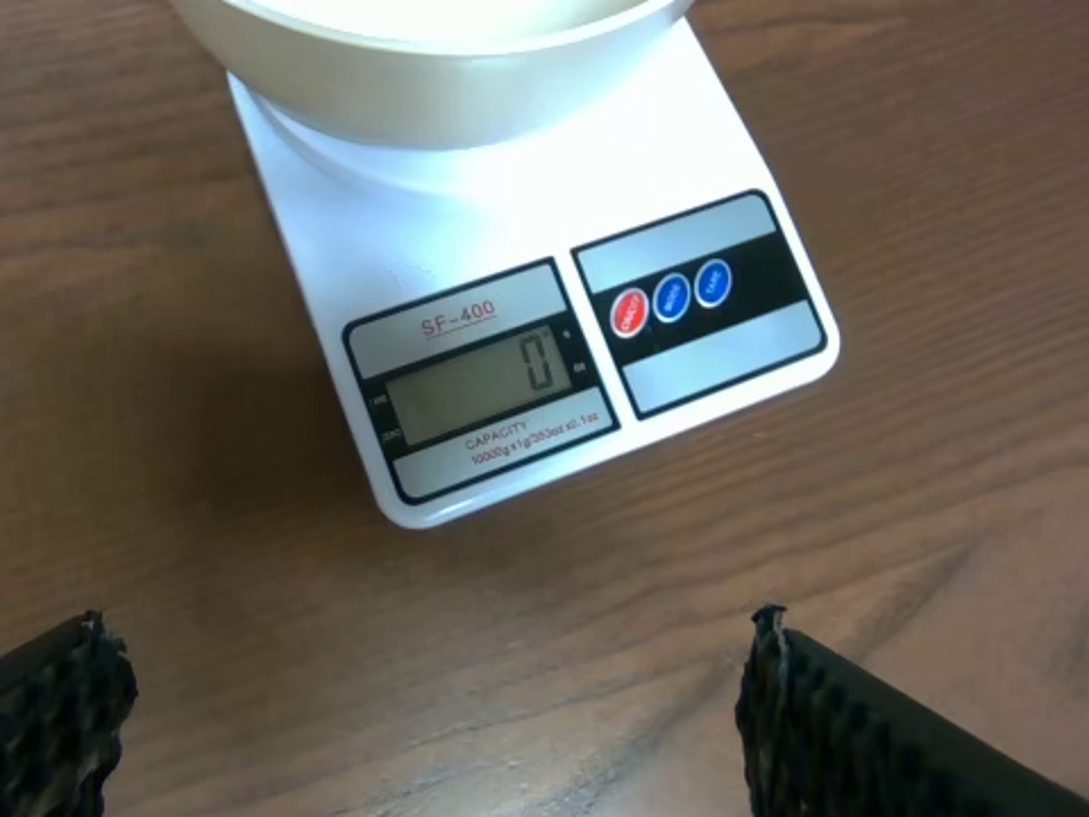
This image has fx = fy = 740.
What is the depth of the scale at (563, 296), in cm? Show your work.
Physical size ≈ 15.0 cm
Edge pixels: (309, 310), (754, 147)
Size in the image = √((754 − 309)² + (310 − 147)²) = 474 px
Depth = focal length × physical size ÷ size in the image = 740 × 15.0 ÷ 474 = 23.4 cm
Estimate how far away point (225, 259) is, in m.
0.238
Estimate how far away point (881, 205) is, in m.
0.259
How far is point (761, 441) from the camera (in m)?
0.233
